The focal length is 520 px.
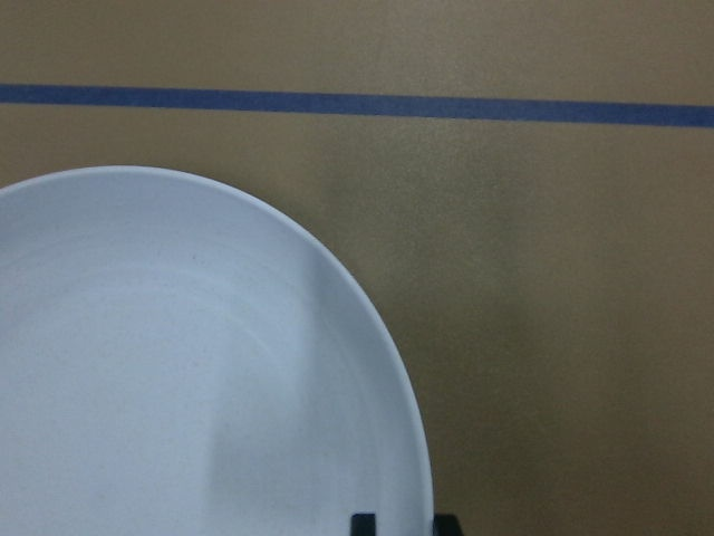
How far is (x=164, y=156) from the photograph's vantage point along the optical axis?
0.220m

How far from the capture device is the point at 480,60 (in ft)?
0.732

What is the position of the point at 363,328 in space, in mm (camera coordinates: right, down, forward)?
(2, 21, 174)

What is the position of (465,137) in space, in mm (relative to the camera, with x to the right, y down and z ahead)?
(45, -53, 215)

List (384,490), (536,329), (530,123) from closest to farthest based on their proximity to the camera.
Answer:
(384,490), (536,329), (530,123)

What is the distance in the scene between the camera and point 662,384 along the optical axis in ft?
0.601

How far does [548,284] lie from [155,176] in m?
0.150

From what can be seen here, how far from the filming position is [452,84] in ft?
0.727

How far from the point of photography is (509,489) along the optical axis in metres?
0.177

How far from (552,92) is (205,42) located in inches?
6.09

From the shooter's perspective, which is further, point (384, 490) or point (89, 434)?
point (89, 434)

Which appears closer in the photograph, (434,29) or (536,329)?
(536,329)

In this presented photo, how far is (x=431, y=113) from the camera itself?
219 mm

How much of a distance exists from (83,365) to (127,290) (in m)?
0.033

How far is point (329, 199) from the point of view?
211mm

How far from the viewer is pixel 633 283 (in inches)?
7.63

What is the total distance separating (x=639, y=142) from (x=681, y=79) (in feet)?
0.115

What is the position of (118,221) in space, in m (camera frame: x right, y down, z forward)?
(-0.090, -0.017, 0.193)

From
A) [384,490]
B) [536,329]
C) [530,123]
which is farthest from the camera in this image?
[530,123]

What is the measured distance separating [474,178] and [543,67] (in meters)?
0.060

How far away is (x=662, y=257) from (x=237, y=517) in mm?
184

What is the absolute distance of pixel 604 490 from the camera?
175 mm

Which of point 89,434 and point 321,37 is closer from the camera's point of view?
point 89,434
